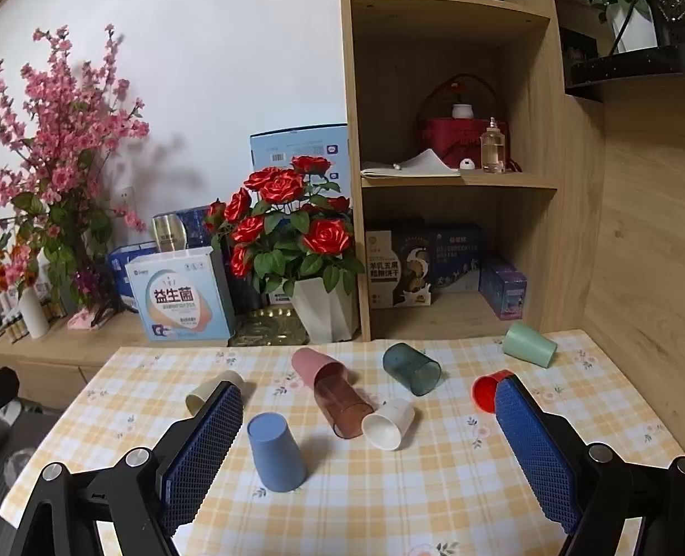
<question>How much distance separates the camera from the blue cup located at (276,451)?
[A] 382 millimeters [B] 258 millimeters</question>
<answer>A</answer>
<question>Tell me how far into the scene the red cup located at (486,391) sits, measured from the camera.
[A] 336 millimeters [B] 524 millimeters [C] 216 millimeters [D] 816 millimeters</question>
<answer>B</answer>
<question>Camera distance of the green cup located at (529,344)?
[A] 1312 millimeters [B] 883 millimeters [C] 595 millimeters</question>
<answer>C</answer>
